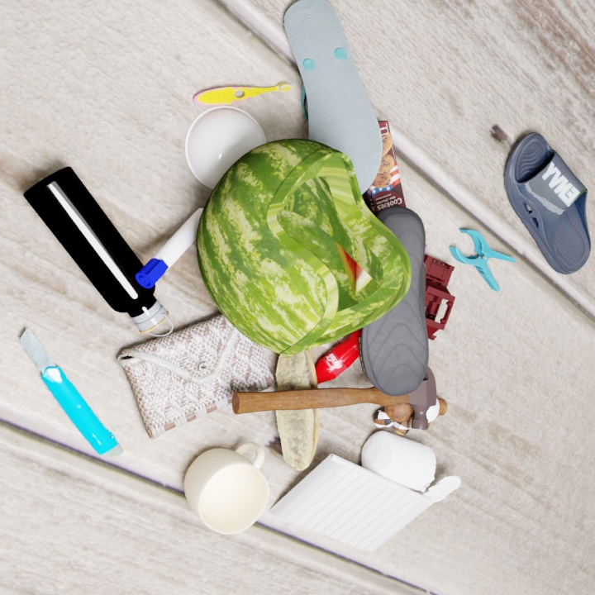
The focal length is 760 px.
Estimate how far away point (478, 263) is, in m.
1.209
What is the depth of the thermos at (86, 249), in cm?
90.7
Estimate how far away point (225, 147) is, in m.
0.950
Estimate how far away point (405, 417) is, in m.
1.153
